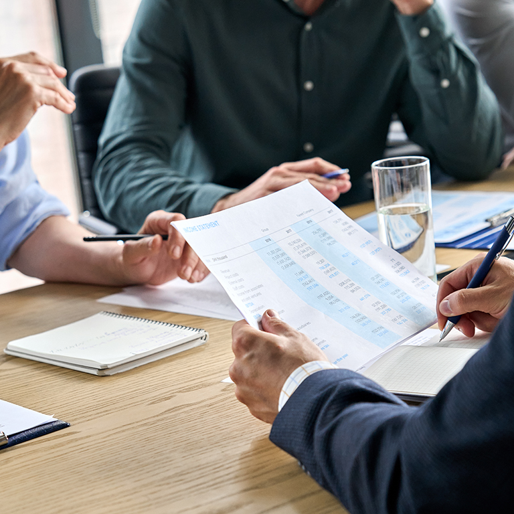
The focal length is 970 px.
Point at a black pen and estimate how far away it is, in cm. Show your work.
Position in the image: (122, 237)
Edges: (83, 238), (167, 235)
Apparent size = √((167 - 83)² + (238 - 235)²) = 84 px
Physical size ≈ 11.0 cm
Depth = focal length · physical size / apparent size = 970 · 11.0 / 84 = 127.0 cm
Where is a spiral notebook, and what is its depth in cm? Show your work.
Position in the image: (107, 343)
Edges: (5, 351), (207, 336)
Apparent size = √((207 - 5)² + (351 - 336)²) = 203 px
Physical size ≈ 22.3 cm
Depth = focal length · physical size / apparent size = 970 · 22.3 / 203 = 106.6 cm
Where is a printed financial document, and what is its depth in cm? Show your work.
Position in the image: (314, 273)
Edges: (173, 223), (428, 325)
Apparent size = √((428 - 173)² + (325 - 223)²) = 275 px
Physical size ≈ 28.2 cm
Depth = focal length · physical size / apparent size = 970 · 28.2 / 275 = 99.5 cm
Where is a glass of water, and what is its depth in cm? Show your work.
Position in the image: (406, 209)
Edges: (394, 158), (434, 281)
Apparent size = √((434 - 394)² + (281 - 158)²) = 129 px
Physical size ≈ 15.5 cm
Depth = focal length · physical size / apparent size = 970 · 15.5 / 129 = 116.6 cm
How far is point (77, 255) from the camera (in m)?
1.349
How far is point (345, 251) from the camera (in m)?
1.046
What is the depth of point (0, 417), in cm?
92.5
